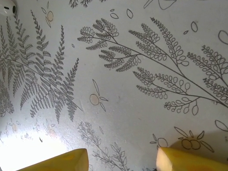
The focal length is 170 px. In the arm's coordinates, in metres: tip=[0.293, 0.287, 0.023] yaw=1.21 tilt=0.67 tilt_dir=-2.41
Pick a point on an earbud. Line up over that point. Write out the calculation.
Earbud: pixel (5, 6)
Going straight down, the gripper lands at: (134, 147)
Offset right in the image ≈ -0.125 m
Offset up in the image ≈ 0.104 m
Image right, in the arm's axes = (cos(yaw), sin(yaw)) = (cos(1.21), sin(1.21)) = (0.353, 0.936)
Image up, in the arm's axes = (-sin(yaw), cos(yaw)) = (-0.936, 0.353)
Move = offset right × image right + offset up × image up = -0.125 × (0.353, 0.936) + 0.104 × (-0.936, 0.353) = (-0.141, -0.080) m
Target = tip + move = (0.293, 0.287) + (-0.141, -0.080) = (0.152, 0.207) m
Distance to move = √((-0.141)² + (-0.080)²) = 0.162 m
Lined up before the move (within 0.02 m)? 0.162 ≥ 0.02, so no
